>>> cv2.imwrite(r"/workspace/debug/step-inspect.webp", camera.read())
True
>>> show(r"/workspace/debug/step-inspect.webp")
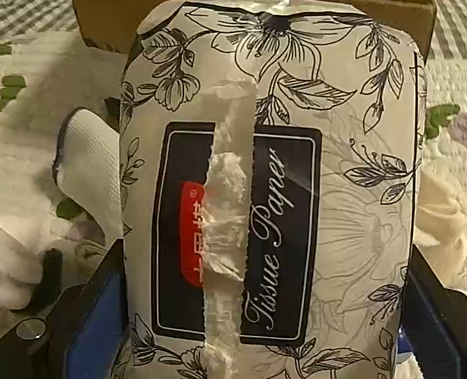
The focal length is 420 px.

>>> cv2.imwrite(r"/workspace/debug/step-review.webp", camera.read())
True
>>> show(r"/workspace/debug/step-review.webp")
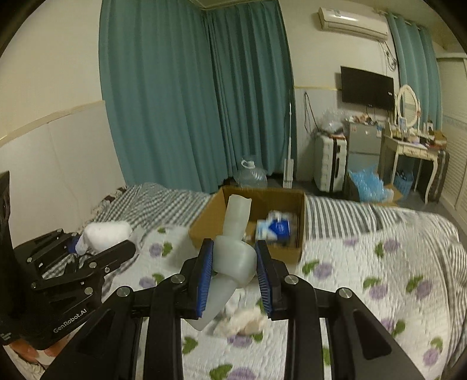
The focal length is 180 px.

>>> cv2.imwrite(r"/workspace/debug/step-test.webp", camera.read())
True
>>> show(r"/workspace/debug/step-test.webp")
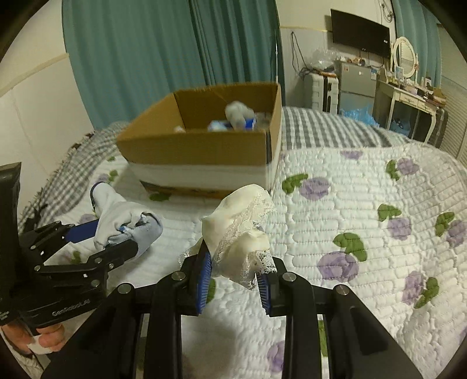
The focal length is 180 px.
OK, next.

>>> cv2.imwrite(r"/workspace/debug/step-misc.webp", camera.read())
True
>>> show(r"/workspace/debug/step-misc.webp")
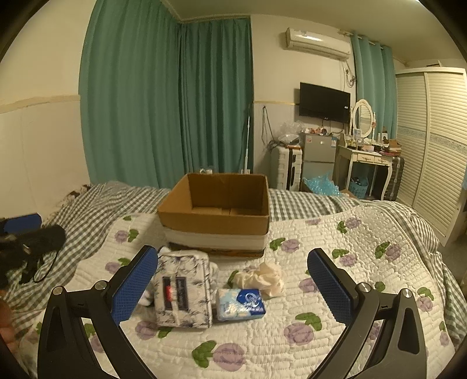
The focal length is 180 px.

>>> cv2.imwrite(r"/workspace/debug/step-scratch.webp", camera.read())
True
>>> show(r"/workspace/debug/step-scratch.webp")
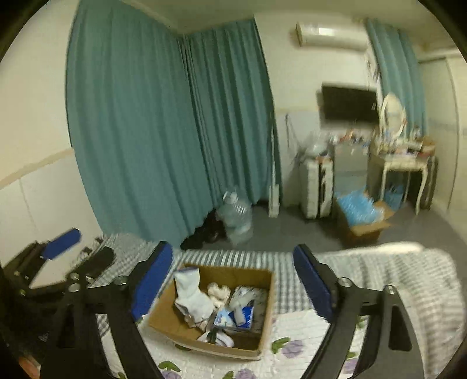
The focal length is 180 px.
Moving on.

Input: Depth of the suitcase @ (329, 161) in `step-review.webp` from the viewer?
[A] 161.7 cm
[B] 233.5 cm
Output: [A] 161.7 cm
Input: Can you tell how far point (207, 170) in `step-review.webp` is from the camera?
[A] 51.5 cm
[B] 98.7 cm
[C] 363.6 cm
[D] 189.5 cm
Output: [D] 189.5 cm
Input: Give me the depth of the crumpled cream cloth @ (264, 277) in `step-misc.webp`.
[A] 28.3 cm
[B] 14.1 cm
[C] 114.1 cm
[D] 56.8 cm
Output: [A] 28.3 cm
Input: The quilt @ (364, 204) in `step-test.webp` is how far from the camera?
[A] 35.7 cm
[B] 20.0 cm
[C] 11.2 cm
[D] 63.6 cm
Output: [B] 20.0 cm
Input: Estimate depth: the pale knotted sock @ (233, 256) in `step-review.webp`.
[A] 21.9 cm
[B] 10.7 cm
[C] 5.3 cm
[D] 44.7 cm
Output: [B] 10.7 cm
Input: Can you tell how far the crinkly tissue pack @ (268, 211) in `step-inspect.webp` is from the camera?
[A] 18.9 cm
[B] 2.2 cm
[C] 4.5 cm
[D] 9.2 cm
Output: [D] 9.2 cm
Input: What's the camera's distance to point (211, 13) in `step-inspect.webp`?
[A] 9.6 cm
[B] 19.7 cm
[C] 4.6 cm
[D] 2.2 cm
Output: [A] 9.6 cm
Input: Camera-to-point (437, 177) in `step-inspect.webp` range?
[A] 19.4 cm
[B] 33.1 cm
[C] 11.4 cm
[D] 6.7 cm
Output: [A] 19.4 cm
